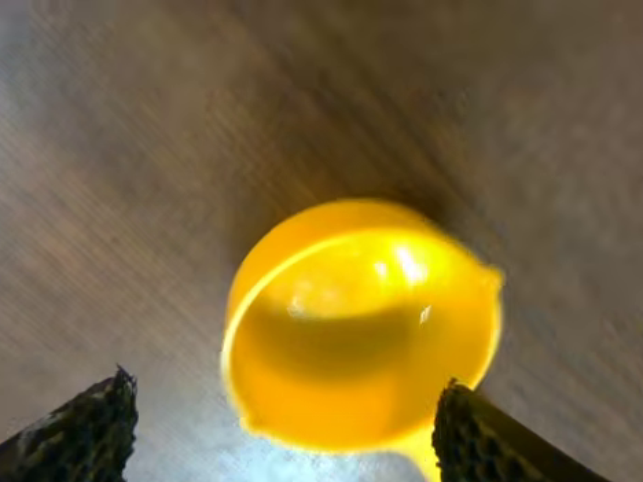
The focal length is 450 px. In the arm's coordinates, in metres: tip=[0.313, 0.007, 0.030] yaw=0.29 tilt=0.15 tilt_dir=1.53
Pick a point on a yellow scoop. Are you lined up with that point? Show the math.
Yellow scoop: pixel (362, 330)
Going straight down, the gripper lands at: (284, 332)
Offset right in the image: about 0.023 m
Offset up in the image: about -0.001 m
Image right, in the arm's axes = (cos(yaw), sin(yaw)) = (cos(0.29), sin(0.29)) = (0.958, 0.286)
Image up, in the arm's axes = (-sin(yaw), cos(yaw)) = (-0.286, 0.958)
Move = offset right * image right + offset up * image up = 0.023 * (0.958, 0.286) + (-0.001) * (-0.286, 0.958) = (0.022, 0.006) m
Goal = tip + move = (0.313, 0.007) + (0.022, 0.006) = (0.335, 0.013) m
Distance to move = sqrt(0.022^2 + 0.006^2) = 0.023 m
Lined up (within 0.02 m)? 0.023 >= 0.02, so no
